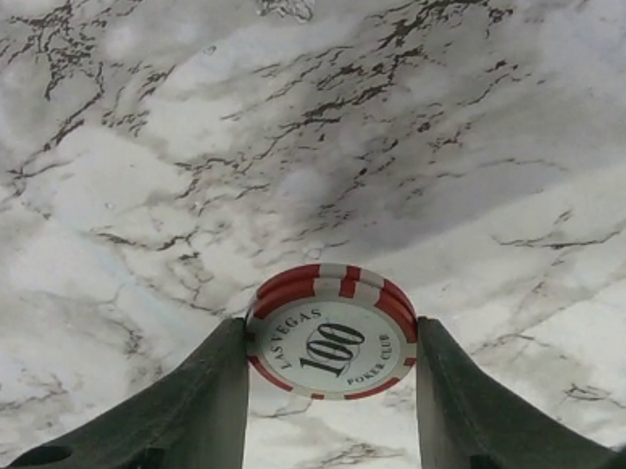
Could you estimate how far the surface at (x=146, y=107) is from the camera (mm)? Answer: around 153 millimeters
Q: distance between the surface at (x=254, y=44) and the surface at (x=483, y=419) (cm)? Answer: around 9.1 centimeters
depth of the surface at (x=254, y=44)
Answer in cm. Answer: around 13.6 centimeters
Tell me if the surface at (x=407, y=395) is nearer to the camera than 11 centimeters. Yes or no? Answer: no
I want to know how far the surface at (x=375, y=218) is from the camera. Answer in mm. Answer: around 164 millimeters
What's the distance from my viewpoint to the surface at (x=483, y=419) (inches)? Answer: around 3.3 inches
